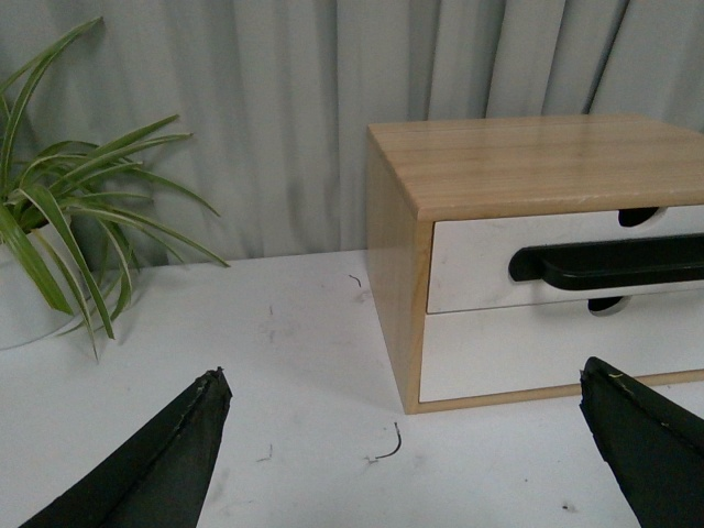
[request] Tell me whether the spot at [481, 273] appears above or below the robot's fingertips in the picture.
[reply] above
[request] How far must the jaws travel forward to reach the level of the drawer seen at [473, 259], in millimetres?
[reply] about 206 millimetres
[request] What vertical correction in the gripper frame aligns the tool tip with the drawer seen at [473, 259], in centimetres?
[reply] down by 8.5 centimetres
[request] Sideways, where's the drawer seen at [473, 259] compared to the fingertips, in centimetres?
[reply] right by 8.1 centimetres
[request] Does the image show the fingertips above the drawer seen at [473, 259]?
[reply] no
